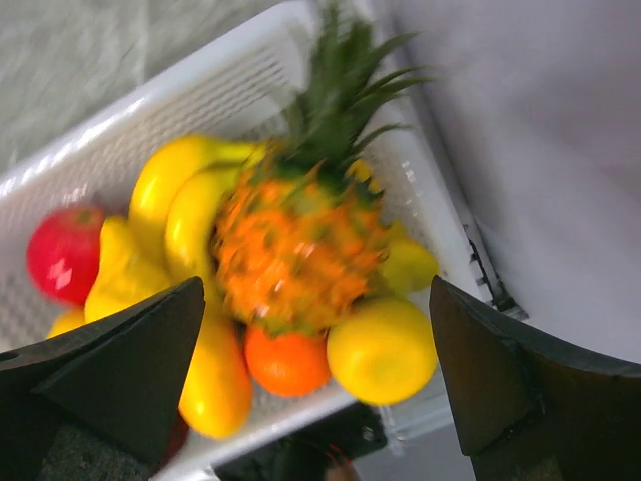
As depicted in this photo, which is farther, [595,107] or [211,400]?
[211,400]

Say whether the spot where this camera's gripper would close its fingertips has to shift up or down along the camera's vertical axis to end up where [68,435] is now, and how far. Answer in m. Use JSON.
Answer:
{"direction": "down", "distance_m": 0.019}

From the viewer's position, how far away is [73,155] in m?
0.250

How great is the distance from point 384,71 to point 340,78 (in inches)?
1.04

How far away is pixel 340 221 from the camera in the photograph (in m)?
0.206

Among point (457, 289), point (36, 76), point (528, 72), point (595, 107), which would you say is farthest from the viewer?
point (36, 76)

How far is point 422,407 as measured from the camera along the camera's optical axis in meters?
0.438

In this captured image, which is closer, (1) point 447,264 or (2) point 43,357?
(2) point 43,357

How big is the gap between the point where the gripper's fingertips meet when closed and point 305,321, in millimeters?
75

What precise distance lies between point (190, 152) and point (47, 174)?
92 millimetres

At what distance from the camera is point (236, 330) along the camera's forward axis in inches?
11.57

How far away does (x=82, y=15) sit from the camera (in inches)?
12.46

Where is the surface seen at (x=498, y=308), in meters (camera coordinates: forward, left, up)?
(0.423, -0.184, -0.075)

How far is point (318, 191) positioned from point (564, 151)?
0.400 ft

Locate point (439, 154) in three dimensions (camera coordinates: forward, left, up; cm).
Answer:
(39.4, -11.1, 8.4)

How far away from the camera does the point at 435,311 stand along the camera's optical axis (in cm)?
14.1

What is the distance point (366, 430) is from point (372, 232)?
30.7cm

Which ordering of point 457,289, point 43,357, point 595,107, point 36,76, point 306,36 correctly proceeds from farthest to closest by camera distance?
point 36,76, point 306,36, point 595,107, point 457,289, point 43,357

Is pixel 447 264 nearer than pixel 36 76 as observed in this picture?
Yes

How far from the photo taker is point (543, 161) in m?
0.214

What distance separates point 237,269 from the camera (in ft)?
0.698

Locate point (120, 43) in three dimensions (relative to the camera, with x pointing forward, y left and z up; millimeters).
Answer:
(323, 172, 162)

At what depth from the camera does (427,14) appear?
0.275 meters

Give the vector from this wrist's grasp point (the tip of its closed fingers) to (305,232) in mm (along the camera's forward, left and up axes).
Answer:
(50, 6, 21)

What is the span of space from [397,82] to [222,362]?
211 mm

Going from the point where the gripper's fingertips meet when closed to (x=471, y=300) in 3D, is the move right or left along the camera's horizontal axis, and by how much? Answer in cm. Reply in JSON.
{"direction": "right", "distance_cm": 4.8}
